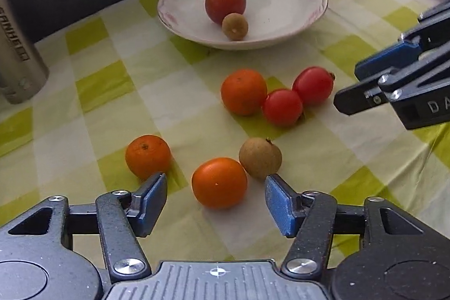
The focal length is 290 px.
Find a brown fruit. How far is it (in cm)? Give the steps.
Location: (260, 158)
Opposite edges: (242, 145), (277, 171)
Span in the image = sqrt((277 - 242)^2 + (171 - 145)^2) = 44 px
Actual span ≈ 2.9 cm
Depth = focal length * actual span / span in the image = 290 * 2.9 / 44 = 19.1 cm
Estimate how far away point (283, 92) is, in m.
0.211
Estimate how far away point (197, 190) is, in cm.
17.2
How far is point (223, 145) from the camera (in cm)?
21.6
